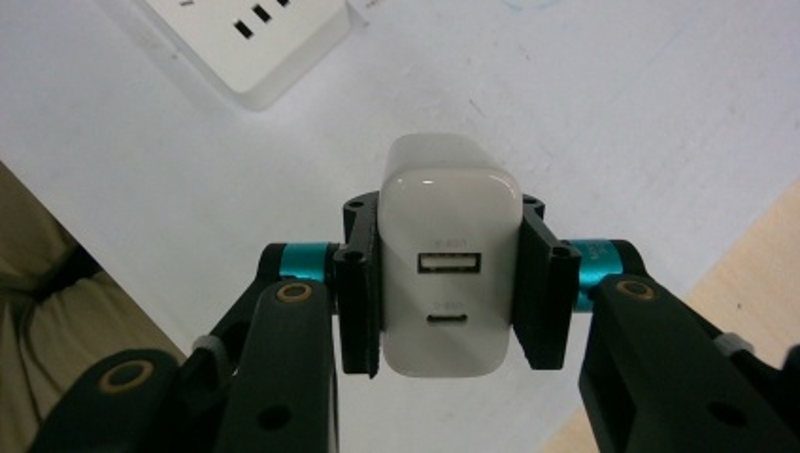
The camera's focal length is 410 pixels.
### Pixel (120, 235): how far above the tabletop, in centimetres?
0.0

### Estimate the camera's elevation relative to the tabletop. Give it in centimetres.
25.3

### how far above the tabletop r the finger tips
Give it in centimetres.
14.1

